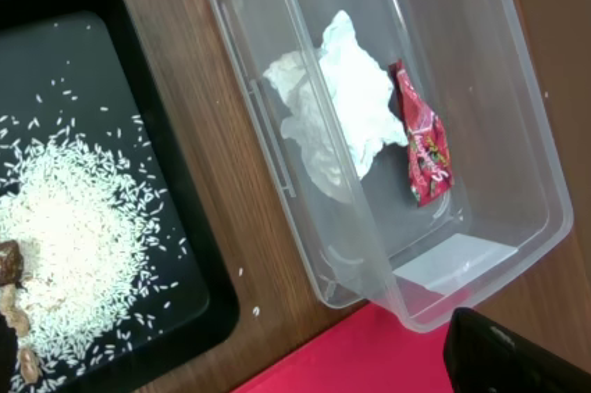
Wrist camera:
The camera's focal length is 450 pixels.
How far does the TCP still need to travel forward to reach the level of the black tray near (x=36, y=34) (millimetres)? 260
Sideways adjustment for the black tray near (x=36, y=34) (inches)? 5.4 left
